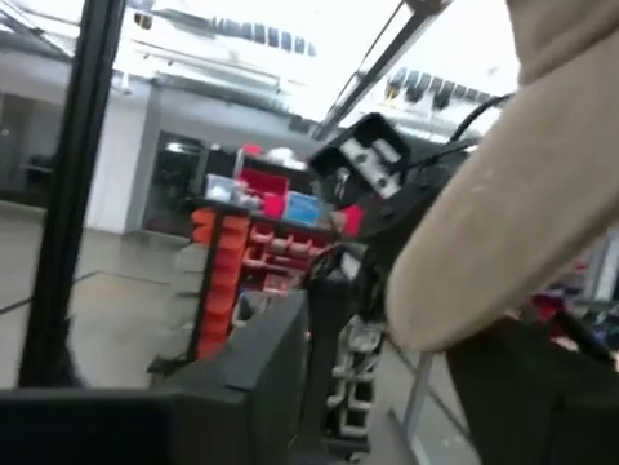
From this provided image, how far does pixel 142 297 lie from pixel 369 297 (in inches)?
170.99

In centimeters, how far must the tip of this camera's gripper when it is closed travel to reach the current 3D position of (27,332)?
56.2

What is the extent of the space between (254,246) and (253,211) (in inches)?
8.53

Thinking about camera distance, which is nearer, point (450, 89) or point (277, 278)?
point (277, 278)

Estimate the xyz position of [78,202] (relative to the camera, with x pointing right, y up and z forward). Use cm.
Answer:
(-28.6, 3.7, 52.6)

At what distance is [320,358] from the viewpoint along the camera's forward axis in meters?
0.61

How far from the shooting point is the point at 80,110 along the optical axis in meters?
0.51

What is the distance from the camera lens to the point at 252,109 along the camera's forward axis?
536.8 centimetres

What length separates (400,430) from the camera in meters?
2.69

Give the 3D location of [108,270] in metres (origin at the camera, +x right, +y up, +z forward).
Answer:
(-2.320, -0.442, 4.920)

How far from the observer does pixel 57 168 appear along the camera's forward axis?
51.6 centimetres

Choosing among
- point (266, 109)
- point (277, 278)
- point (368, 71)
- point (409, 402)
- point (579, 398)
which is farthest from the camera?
point (266, 109)

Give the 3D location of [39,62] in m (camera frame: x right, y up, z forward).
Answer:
(-3.194, 2.010, 5.055)

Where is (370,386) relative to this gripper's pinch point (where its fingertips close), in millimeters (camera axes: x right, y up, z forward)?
(331, -848, 2206)

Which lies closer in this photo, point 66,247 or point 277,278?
point 66,247

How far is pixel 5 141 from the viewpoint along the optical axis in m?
5.26

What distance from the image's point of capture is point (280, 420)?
7.7 cm

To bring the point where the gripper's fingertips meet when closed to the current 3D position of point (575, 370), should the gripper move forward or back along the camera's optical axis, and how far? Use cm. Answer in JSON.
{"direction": "back", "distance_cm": 4.7}

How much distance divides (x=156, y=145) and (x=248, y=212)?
3579 millimetres

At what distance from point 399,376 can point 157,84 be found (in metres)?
4.62

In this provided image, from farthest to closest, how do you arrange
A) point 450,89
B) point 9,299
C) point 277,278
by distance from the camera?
point 450,89 > point 9,299 > point 277,278

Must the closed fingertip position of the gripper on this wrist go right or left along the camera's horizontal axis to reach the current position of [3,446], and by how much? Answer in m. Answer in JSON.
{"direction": "left", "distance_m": 0.043}

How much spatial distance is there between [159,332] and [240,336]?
372.4 centimetres

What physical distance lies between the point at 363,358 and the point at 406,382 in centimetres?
147.1

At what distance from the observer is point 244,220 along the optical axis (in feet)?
8.55

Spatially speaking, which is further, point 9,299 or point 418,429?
point 9,299

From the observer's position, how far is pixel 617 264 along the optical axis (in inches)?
193.96
